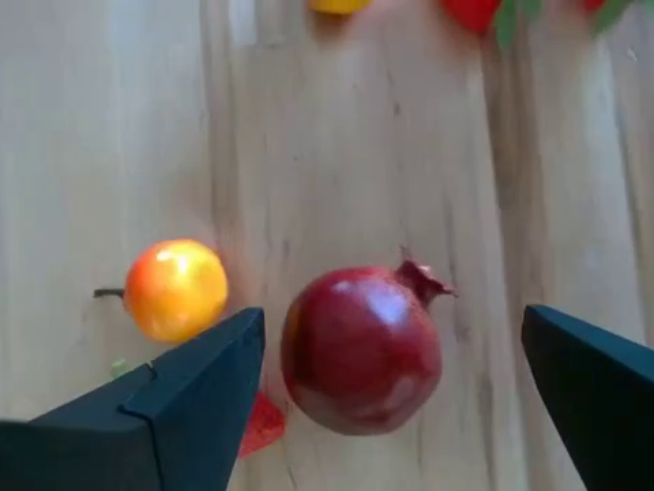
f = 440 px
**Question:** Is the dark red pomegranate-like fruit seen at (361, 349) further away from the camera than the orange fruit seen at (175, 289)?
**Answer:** No.

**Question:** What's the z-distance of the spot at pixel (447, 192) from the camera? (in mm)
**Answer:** 149 millimeters.

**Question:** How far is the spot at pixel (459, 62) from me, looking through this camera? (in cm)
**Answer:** 15.1 centimeters.

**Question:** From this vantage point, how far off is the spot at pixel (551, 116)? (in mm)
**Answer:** 146 millimeters.

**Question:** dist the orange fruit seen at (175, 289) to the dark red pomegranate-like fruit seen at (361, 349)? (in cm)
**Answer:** 6.2 centimeters.

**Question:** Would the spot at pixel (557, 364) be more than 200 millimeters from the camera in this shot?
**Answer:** No.

